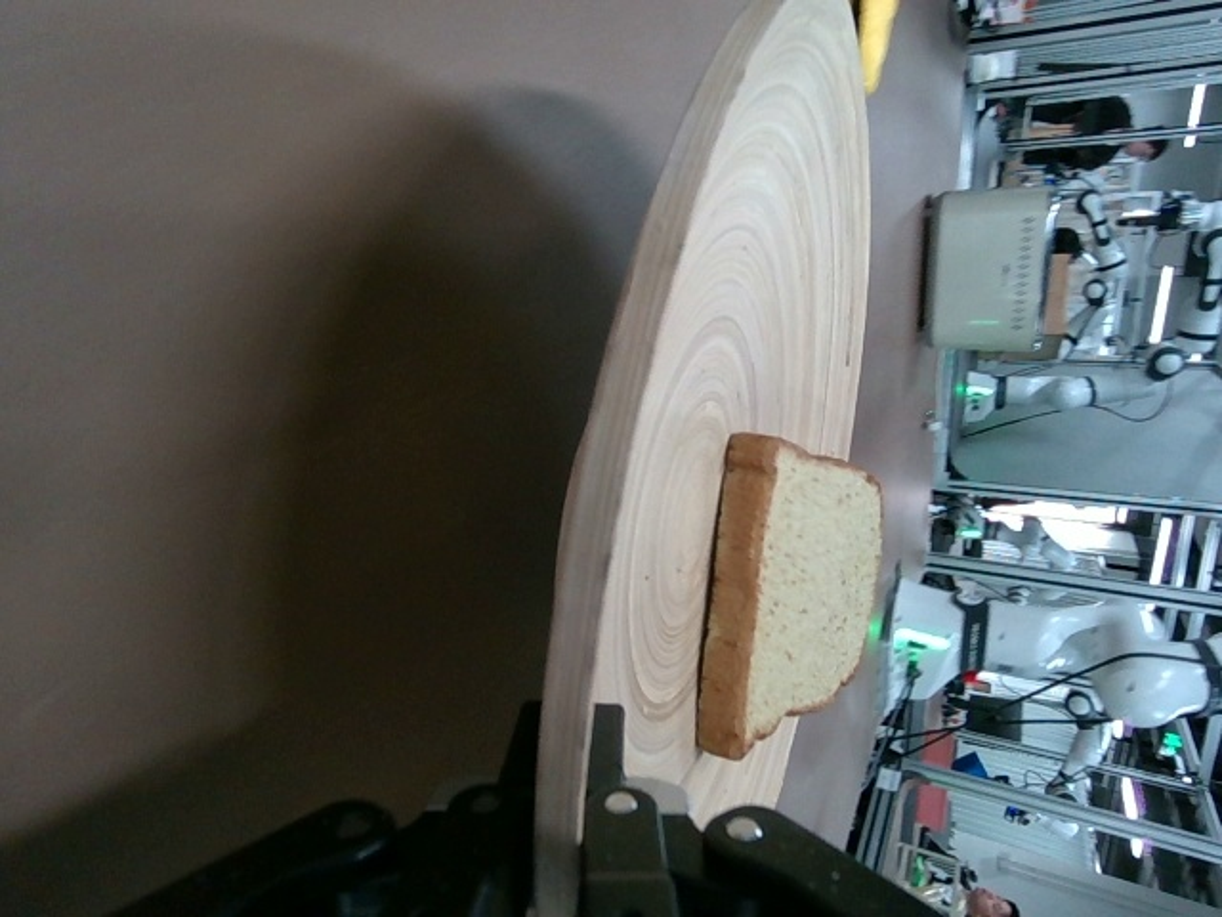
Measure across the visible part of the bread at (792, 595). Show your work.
Actual span ~ 10.2 cm
Edge pixels: (778, 725), (808, 454)
Apparent span = sqrt((808 - 778)**2 + (725 - 454)**2) = 273 px
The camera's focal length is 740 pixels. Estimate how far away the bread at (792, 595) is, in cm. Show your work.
Depth = focal length * actual span / apparent span = 740 * 10.2 / 273 = 27.6 cm
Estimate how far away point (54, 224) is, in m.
0.112
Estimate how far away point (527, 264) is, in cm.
22.3
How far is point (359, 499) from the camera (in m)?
0.172
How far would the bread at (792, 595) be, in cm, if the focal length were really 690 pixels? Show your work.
Depth = focal length * actual span / apparent span = 690 * 10.2 / 273 = 25.8 cm
